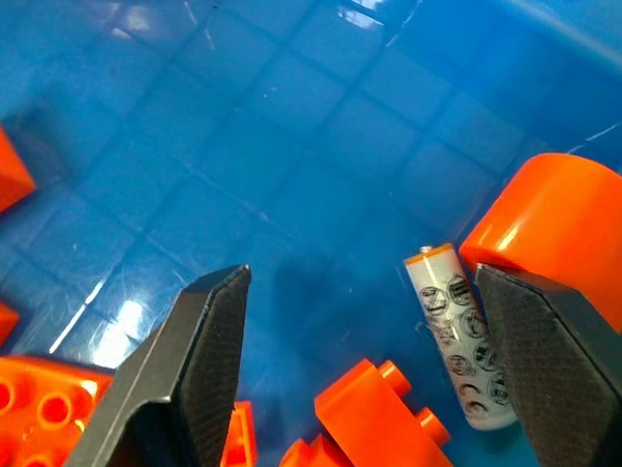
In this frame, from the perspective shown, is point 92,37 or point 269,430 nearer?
point 269,430

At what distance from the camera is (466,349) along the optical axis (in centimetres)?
10.7

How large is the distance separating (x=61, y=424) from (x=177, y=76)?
0.111 m

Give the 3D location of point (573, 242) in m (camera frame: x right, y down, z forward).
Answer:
(0.061, 0.002, 0.095)

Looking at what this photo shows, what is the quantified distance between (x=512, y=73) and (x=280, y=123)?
0.077m

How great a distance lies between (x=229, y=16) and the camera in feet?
0.466

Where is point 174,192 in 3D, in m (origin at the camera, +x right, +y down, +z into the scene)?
(-0.044, -0.013, 0.130)

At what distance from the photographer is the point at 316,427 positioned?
0.113m

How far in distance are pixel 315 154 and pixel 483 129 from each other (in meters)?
0.054

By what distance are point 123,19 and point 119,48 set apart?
11mm

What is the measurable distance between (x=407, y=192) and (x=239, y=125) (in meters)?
0.058

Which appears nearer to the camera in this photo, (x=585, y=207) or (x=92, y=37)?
(x=585, y=207)

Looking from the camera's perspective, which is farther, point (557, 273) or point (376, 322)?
point (376, 322)

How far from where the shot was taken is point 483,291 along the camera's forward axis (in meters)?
0.099

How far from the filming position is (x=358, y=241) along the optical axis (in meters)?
0.125

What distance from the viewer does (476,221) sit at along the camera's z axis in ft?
0.411

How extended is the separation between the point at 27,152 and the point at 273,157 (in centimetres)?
8.2

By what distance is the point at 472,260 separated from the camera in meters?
0.109

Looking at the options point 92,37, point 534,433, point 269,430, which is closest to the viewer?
point 534,433

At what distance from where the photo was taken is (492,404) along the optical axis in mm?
104

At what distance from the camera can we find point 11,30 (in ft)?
0.463

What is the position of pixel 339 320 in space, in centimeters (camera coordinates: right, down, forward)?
(0.8, 2.6, 12.0)

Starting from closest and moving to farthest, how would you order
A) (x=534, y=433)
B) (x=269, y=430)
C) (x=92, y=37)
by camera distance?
1. (x=534, y=433)
2. (x=269, y=430)
3. (x=92, y=37)
